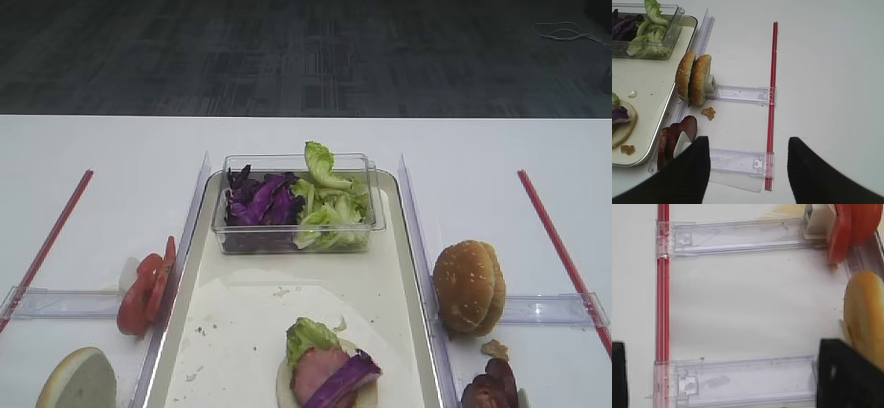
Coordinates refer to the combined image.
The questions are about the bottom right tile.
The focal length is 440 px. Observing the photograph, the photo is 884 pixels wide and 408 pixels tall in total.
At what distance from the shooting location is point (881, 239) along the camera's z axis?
1.326 ft

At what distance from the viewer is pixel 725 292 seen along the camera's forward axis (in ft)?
1.228

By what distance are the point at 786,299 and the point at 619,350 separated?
0.271 meters

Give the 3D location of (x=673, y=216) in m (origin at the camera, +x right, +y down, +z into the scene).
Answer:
(-0.071, -0.084, 0.411)

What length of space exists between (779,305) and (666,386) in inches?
4.40

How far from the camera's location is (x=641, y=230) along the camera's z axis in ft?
1.322

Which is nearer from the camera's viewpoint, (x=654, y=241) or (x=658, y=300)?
(x=658, y=300)

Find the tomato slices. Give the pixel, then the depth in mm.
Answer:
(853, 207), 363 mm

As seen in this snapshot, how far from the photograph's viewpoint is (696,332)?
1.168 ft

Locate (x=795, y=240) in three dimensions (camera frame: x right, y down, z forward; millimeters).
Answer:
(43, -59, 402)

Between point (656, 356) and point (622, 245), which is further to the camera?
point (622, 245)

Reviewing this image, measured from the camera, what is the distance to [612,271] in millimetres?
381

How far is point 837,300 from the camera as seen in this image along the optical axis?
0.375 m

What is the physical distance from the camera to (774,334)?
1.174 feet

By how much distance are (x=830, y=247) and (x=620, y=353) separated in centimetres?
28.6

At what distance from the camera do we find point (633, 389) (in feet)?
1.091

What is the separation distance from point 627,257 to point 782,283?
13.9cm

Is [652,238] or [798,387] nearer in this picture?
[798,387]
